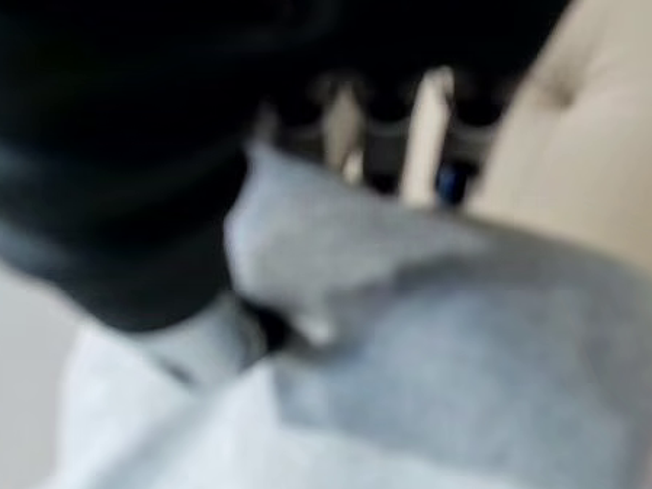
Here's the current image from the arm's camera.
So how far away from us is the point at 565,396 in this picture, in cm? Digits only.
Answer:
8.6
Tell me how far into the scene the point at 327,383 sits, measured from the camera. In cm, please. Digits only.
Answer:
9.8
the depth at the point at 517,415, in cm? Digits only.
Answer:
8.6
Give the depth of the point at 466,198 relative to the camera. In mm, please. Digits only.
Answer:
125
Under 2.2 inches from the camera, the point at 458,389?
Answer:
No.
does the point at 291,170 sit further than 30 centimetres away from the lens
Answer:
No.
